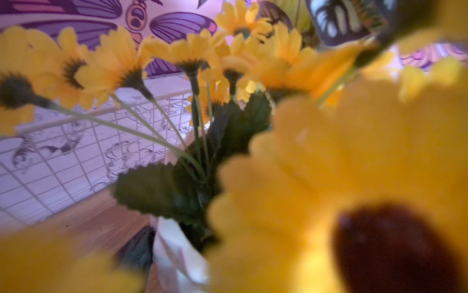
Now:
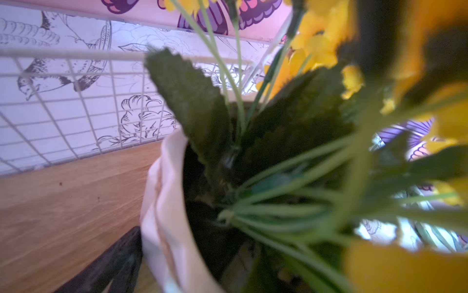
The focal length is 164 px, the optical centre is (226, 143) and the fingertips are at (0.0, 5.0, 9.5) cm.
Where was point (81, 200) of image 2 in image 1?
[86, 234]
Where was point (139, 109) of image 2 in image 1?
[121, 154]
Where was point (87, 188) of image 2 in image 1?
[89, 223]
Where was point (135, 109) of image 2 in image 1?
[118, 155]
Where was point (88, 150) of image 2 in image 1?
[83, 192]
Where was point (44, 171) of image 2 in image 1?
[50, 220]
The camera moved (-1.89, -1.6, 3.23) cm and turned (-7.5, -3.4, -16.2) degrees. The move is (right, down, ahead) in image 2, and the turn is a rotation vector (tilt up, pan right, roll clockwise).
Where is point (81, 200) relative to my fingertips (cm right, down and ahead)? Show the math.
In image 1: (86, 234)
Lens distortion: small
Corrected for the turn = (86, 234) rotated by (7.5, 3.4, 16.2) degrees = (93, 168)
Parallax in y = 168 - 200 = -32 px
Pixels from centre = 168 - 143 = 25 px
Depth = (focal length * move down - pixels from centre * move ahead) / parallax = (164 * (-1.6) - 25 * 3.23) / (-32) = (-262.4 - 80.75) / (-32) = -343.15 / (-32) = 10.7 cm
Right of the camera ≈ -9.4 cm
Down from the camera ≈ 3.5 cm
Offset = (right, down, depth) - fingertips = (-9.4, 3.5, 10.7) - (0.0, 5.0, 9.5) = (-9.4, -1.5, 1.2) cm
Between the fingers? no
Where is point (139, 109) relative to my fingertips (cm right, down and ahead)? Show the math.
In image 1: (121, 154)
Lens distortion: small
Corrected for the turn = (121, 154) rotated by (7.5, 3.4, 16.2) degrees = (137, 105)
Parallax in y = 105 - 109 = -4 px, too small to triangulate
Depth by eye ≈ 15.1 cm
Right of the camera ≈ -7.9 cm
Down from the camera ≈ -2.9 cm
Offset = (right, down, depth) - fingertips = (-7.9, -2.9, 15.1) - (0.0, 5.0, 9.5) = (-7.9, -7.9, 5.6) cm
Between the fingers? no
